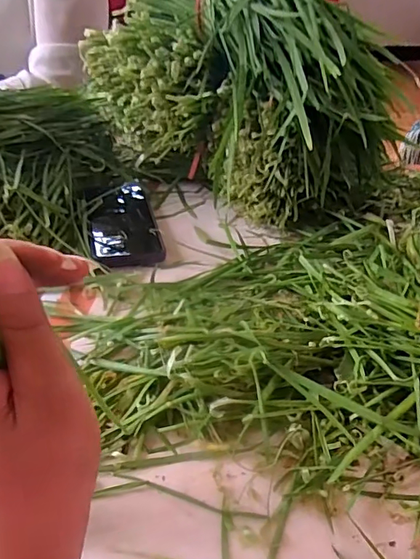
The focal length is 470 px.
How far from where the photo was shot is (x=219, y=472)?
342 millimetres

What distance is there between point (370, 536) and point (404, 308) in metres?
0.19

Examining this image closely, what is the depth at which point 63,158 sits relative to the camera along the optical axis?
62.7 cm

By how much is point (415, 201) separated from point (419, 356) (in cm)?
31.1

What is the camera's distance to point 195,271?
0.53 metres

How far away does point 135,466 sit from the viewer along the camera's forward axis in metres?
0.35

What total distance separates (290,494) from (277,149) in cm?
35.7

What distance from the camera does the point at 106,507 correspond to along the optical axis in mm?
319

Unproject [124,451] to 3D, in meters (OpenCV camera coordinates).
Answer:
(-0.066, 0.134, 0.355)

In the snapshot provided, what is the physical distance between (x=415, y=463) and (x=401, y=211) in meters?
0.38

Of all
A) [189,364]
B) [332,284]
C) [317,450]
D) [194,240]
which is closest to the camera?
[317,450]

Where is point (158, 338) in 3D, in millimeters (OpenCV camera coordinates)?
(-44, 54, 413)

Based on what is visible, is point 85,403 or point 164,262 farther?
point 164,262

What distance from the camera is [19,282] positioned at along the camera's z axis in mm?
190

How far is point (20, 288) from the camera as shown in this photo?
19.0 cm

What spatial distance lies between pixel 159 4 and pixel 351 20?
0.717 feet

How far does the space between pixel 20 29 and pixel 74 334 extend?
2.060 feet

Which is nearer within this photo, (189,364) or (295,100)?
(189,364)

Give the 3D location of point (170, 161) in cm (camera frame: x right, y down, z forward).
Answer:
(-5.0, -15.0, 66.0)

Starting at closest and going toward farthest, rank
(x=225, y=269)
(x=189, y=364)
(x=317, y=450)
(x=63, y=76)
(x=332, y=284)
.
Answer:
(x=317, y=450) < (x=189, y=364) < (x=332, y=284) < (x=225, y=269) < (x=63, y=76)

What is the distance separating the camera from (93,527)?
30.5 centimetres

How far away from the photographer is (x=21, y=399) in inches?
6.96

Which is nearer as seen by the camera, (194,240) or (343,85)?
(343,85)
